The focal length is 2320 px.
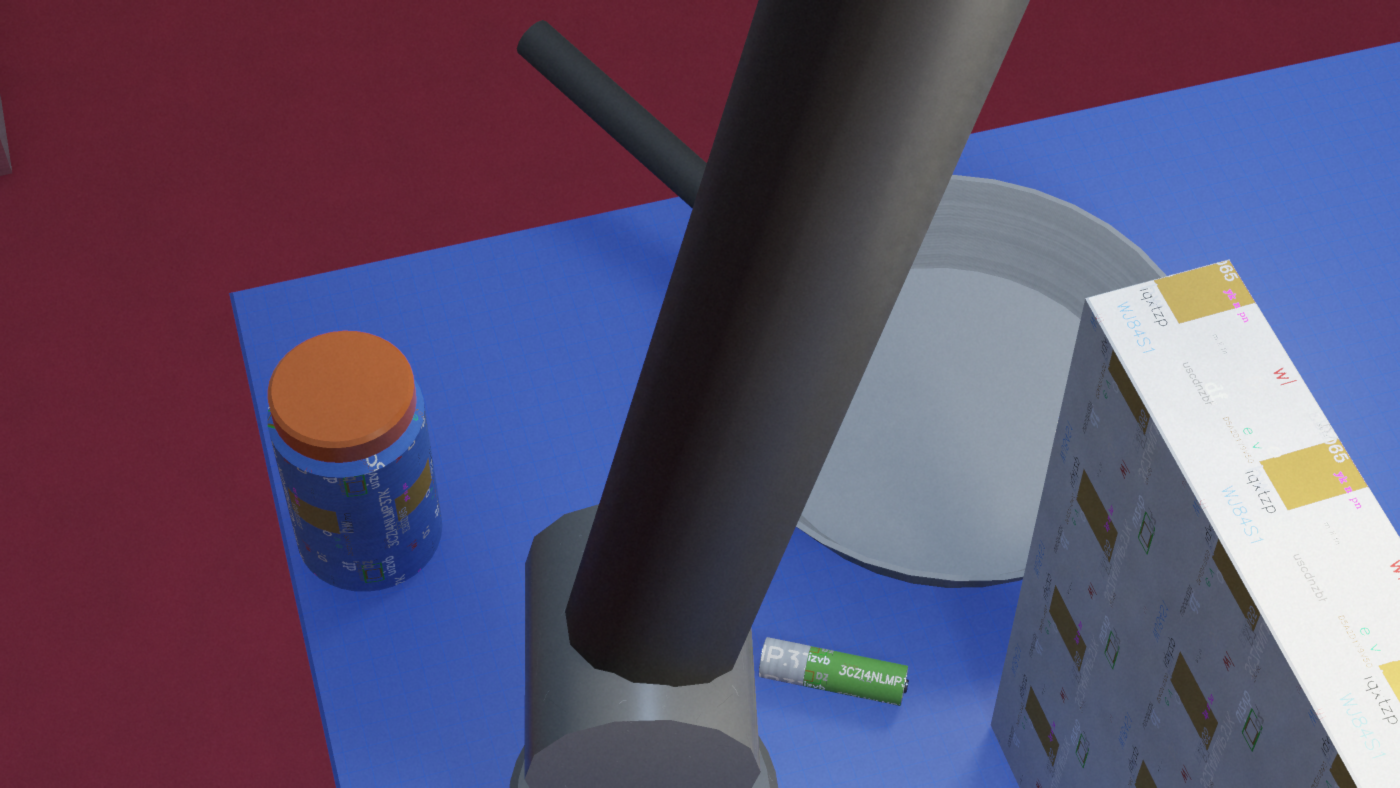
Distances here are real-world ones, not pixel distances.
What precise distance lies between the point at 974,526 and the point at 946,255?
6.33 inches

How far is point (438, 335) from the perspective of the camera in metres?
1.161

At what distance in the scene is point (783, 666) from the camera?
1.032m

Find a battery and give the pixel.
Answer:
(833,671)

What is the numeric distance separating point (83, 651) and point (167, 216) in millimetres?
464

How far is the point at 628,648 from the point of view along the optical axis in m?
0.819

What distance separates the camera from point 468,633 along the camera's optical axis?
1.059 meters

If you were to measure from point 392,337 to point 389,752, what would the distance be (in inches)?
9.14

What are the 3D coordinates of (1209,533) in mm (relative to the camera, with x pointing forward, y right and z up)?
(736, 162, -44)

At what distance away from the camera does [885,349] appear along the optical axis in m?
1.152

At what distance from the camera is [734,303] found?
0.669 metres

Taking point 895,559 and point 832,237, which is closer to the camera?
point 832,237

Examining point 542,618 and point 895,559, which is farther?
point 895,559

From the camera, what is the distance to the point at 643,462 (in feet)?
2.458

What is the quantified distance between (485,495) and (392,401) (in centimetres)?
12.7

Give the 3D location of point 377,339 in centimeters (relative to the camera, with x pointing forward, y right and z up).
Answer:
(100.9, -14.0, 2.4)

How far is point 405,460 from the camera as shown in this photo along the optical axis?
1.003 metres
